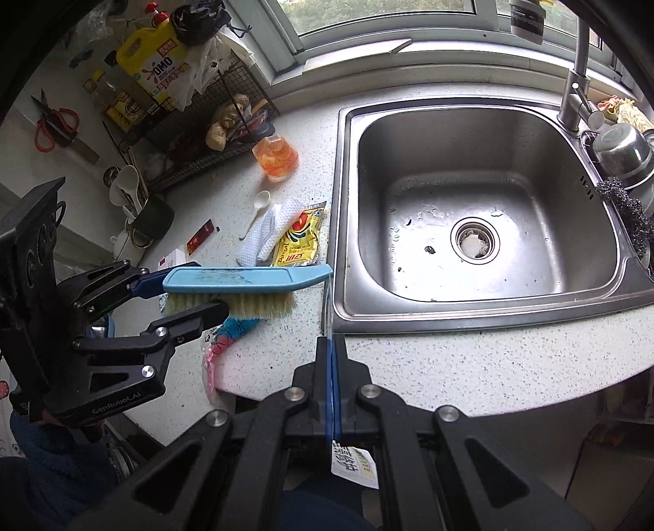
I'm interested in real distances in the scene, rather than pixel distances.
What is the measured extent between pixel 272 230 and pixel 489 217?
0.407 m

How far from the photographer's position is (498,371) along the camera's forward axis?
176mm

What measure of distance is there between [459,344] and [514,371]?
0.063 meters

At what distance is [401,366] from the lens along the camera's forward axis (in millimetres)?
212

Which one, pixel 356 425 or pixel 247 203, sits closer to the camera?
pixel 356 425

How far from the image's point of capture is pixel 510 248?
374 millimetres

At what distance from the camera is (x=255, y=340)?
27.6 cm

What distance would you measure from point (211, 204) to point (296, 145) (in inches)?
7.38

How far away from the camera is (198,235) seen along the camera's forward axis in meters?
0.385

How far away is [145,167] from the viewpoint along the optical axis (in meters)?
0.438

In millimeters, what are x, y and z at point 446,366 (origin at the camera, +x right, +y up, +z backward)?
(105, -80, -197)

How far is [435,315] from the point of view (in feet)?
0.708

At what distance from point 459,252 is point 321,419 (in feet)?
1.412

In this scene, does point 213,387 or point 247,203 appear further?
point 247,203

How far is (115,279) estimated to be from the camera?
0.132 m

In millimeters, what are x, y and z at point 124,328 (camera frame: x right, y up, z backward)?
(-450, -113, -403)

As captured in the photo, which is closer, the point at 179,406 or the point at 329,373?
the point at 329,373

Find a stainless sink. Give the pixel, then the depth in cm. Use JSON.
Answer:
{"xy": [482, 302], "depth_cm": 20.6}
